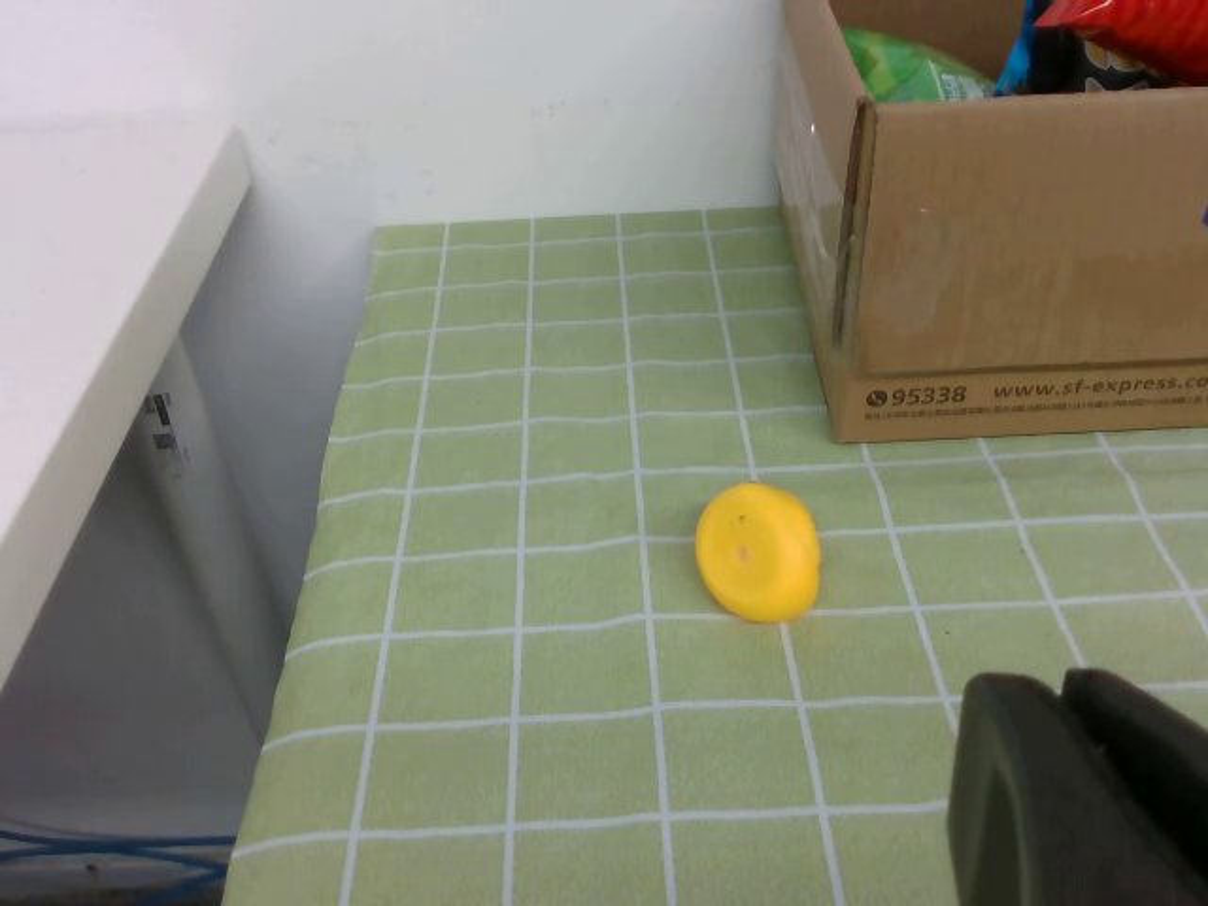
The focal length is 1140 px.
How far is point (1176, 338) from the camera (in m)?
0.409
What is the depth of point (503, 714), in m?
0.354
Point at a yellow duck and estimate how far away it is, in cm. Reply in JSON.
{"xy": [759, 550], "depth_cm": 36.8}
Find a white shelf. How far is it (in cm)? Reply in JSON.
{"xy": [95, 285], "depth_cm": 45.4}
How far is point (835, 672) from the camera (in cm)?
36.0
